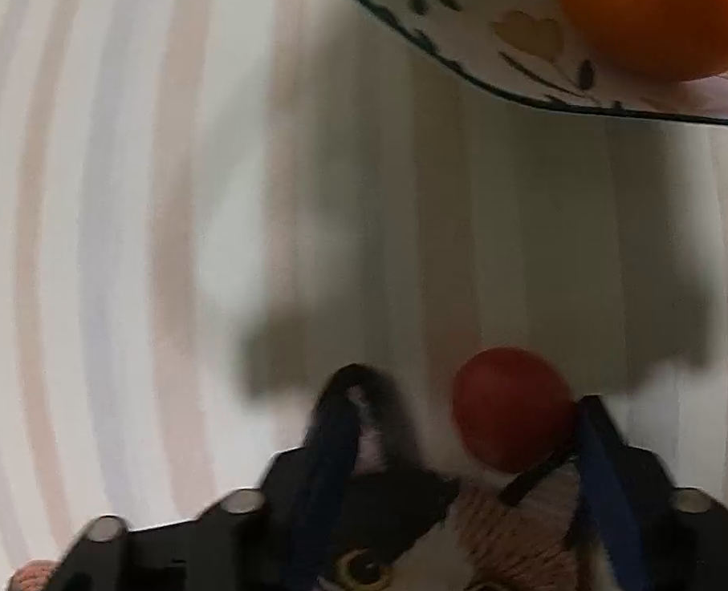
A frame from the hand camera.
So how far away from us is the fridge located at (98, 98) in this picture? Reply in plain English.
This image doesn't seem to have a fridge in it.
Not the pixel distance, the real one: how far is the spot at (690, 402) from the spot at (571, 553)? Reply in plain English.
Around 2.4 inches, point to point.
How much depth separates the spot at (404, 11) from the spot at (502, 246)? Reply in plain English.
It's 0.9 inches farther away.
